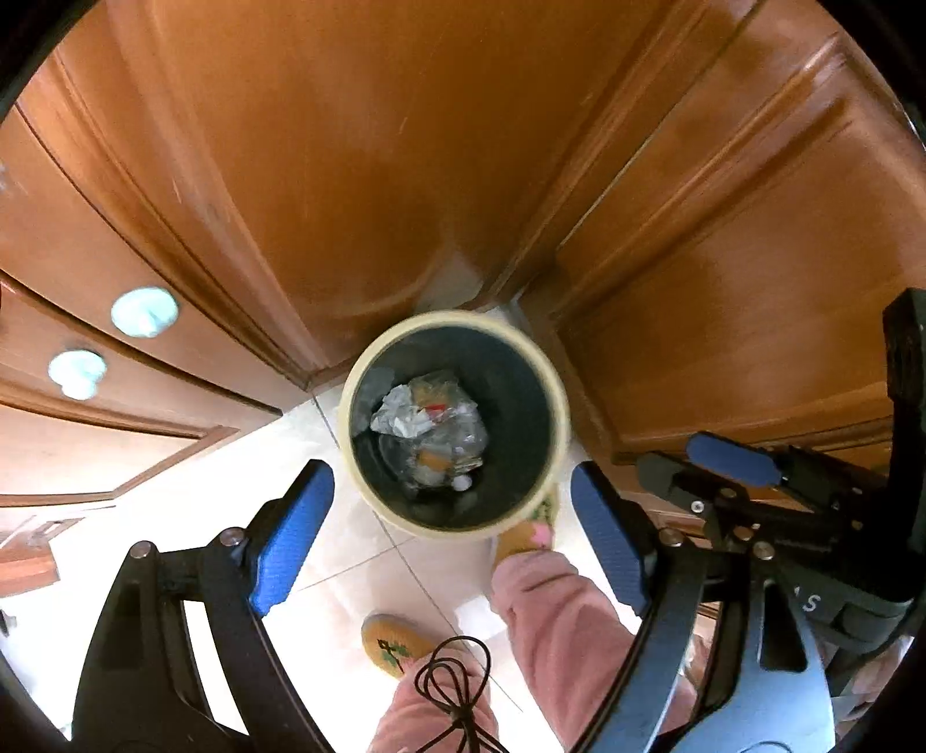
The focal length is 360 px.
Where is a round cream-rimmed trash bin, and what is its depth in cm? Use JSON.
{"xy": [499, 367], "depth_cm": 48.0}
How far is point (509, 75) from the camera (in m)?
0.138
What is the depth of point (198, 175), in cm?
10.5
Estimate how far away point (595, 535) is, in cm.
8.8
